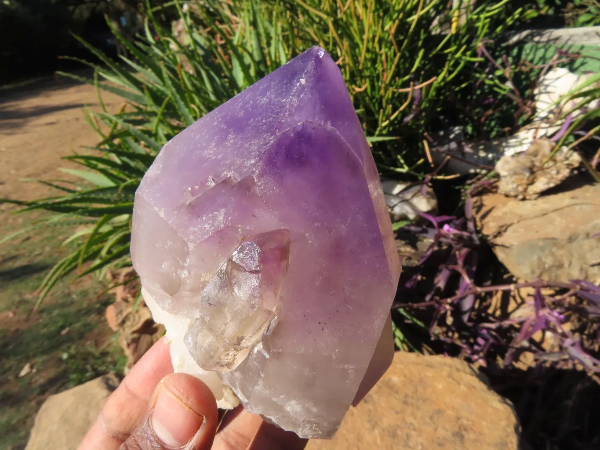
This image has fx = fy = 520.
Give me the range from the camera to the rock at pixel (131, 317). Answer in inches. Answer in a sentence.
The rock at pixel (131, 317) sits 24.4 in from the camera.
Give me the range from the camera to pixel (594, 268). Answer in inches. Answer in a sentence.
Pixel (594, 268) sits 19.6 in from the camera.
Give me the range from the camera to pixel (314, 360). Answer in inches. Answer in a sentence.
Pixel (314, 360) sits 11.2 in from the camera.
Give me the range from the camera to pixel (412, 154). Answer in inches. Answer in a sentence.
Pixel (412, 154) sits 24.5 in from the camera.
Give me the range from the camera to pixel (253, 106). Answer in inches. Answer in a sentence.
Pixel (253, 106) sits 11.5 in from the camera.
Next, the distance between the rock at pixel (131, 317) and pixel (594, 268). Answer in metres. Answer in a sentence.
In the real scene, the rock at pixel (131, 317) and pixel (594, 268) are separated by 0.504 m, point to point.
